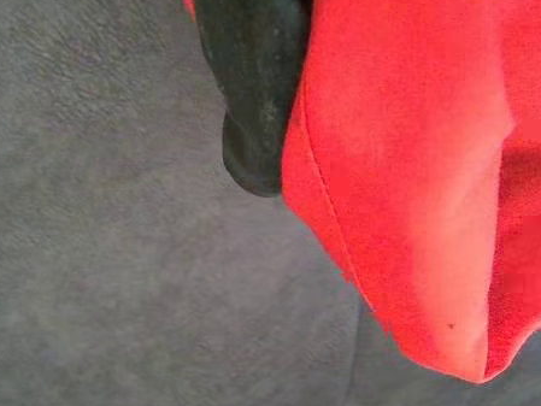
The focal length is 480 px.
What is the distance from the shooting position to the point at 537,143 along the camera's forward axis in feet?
0.29

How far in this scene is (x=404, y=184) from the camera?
2.12 inches

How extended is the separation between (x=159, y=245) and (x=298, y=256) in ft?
0.30

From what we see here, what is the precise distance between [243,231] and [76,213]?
92 mm

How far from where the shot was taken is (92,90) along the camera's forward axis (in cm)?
24.2

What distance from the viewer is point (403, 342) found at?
2.88 inches

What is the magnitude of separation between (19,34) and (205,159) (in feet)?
0.34

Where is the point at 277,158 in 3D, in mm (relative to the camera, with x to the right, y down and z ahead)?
(1, -6, 68)

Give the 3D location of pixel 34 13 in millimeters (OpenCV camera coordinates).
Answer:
(-107, -87, 230)

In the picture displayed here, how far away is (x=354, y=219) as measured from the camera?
6.1 cm

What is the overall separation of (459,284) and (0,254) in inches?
9.92

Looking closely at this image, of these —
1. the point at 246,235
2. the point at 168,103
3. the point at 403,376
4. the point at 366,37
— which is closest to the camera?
the point at 366,37

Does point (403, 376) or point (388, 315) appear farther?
point (403, 376)

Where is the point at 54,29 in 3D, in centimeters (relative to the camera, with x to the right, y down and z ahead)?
(-10.0, -8.1, 23.3)

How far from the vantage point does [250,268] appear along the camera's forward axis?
0.31 meters

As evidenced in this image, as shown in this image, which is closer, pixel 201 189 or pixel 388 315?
pixel 388 315

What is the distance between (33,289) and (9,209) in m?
0.05

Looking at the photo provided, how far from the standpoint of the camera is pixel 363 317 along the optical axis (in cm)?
37.1

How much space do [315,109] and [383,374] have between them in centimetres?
40.8

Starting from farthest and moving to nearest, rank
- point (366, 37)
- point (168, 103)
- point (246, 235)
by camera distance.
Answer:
point (246, 235) → point (168, 103) → point (366, 37)

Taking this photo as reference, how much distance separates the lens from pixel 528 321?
77 mm

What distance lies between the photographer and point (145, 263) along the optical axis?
279 millimetres
